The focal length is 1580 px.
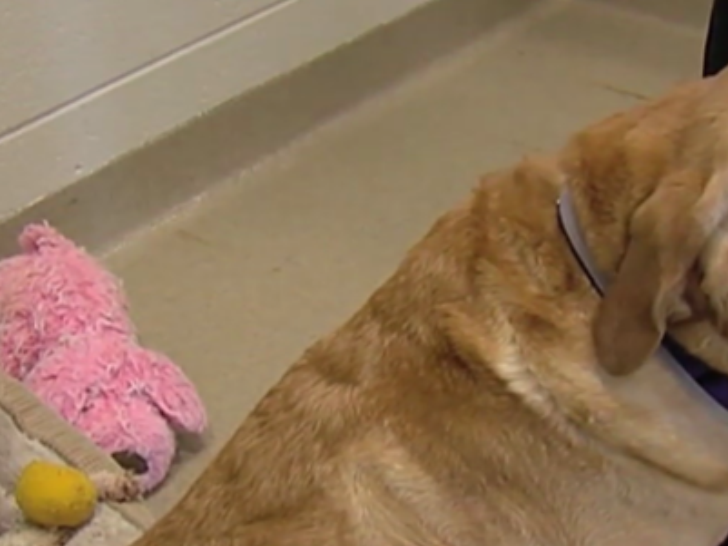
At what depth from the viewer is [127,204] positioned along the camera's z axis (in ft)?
9.81

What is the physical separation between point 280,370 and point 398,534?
1.25 metres

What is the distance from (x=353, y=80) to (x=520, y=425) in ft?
6.80

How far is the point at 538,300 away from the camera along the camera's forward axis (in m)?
1.38

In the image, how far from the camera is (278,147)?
10.7 feet

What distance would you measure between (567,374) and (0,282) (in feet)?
4.81

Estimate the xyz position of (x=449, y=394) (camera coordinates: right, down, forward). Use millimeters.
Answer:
(75, 107, 1392)

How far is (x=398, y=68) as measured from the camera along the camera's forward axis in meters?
3.48

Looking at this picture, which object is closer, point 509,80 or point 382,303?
point 382,303

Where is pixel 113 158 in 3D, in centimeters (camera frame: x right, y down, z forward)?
(-46, -21, 293)

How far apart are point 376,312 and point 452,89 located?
2067 millimetres

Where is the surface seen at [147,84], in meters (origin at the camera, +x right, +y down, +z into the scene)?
(-0.40, -0.35, 2.95)

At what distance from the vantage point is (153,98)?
117 inches

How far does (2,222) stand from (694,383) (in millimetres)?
1666

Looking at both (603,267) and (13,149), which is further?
(13,149)

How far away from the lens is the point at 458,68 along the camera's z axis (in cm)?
356

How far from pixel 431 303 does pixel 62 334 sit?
123 cm

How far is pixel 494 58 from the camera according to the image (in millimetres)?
3593

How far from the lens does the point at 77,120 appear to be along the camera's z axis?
9.32 ft

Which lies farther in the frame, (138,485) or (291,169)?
(291,169)

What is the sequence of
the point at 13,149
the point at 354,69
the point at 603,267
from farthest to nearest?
the point at 354,69
the point at 13,149
the point at 603,267

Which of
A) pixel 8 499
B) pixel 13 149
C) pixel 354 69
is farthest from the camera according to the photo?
pixel 354 69

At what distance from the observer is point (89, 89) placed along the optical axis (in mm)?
2841
